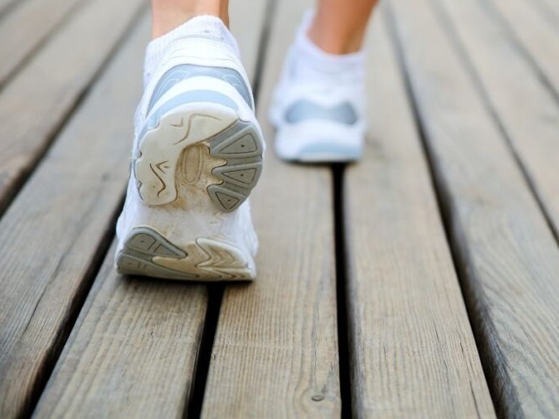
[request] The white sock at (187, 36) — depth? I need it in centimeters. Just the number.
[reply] 80
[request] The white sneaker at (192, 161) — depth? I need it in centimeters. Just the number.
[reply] 78
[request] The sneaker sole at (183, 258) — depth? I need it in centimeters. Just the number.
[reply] 84
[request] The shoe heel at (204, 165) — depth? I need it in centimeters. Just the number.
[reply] 78
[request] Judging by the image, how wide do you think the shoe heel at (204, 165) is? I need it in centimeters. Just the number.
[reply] 8
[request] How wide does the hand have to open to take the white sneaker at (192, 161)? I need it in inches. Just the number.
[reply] 3
